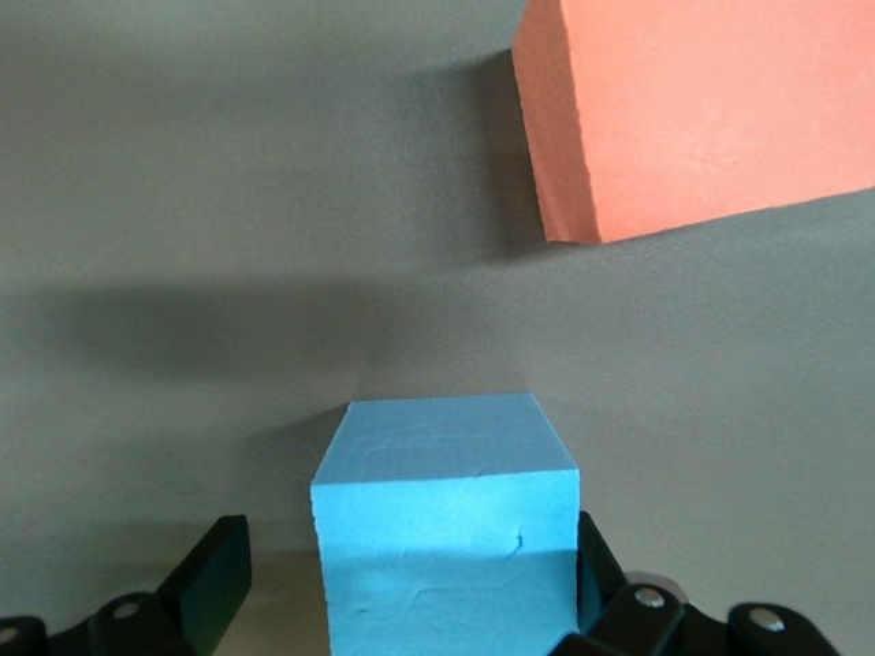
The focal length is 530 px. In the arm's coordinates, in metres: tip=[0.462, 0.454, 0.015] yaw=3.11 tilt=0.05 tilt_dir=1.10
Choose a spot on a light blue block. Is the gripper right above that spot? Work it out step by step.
Light blue block: at (445, 498)
Spot straight below the gripper: (405, 522)
Gap right in the picture ≈ 0.013 m
Gap up in the picture ≈ 0.027 m
Picture right, in the arm's axes = (cos(yaw), sin(yaw)) = (cos(3.11), sin(3.11)) = (-1.000, 0.032)
Picture up, in the arm's axes = (-sin(yaw), cos(yaw)) = (-0.032, -1.000)
Move = gap right * picture right + gap up * picture up = 0.013 * (-1.000, 0.032) + 0.027 * (-0.032, -1.000) = (-0.014, -0.027) m
Goal = tip + move = (0.462, 0.454) + (-0.014, -0.027) = (0.448, 0.427) m
Distance to move = sqrt((-0.014)^2 + (-0.027)^2) = 0.030 m
Lined up (within 0.02 m)? 0.030 >= 0.02, so no
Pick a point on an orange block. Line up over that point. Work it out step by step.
Orange block: at (676, 112)
Spot straight below the gripper: (405, 522)
Gap right in the picture ≈ 0.061 m
Gap up in the picture ≈ 0.111 m
Picture right, in the arm's axes = (cos(yaw), sin(yaw)) = (cos(3.11), sin(3.11)) = (-1.000, 0.032)
Picture up, in the arm's axes = (-sin(yaw), cos(yaw)) = (-0.032, -1.000)
Move = gap right * picture right + gap up * picture up = 0.061 * (-1.000, 0.032) + 0.111 * (-0.032, -1.000) = (-0.065, -0.109) m
Goal = tip + move = (0.462, 0.454) + (-0.065, -0.109) = (0.397, 0.345) m
Distance to move = sqrt((-0.065)^2 + (-0.109)^2) = 0.127 m
Lined up to begin with (within 0.02 m)? 0.127 >= 0.02, so no
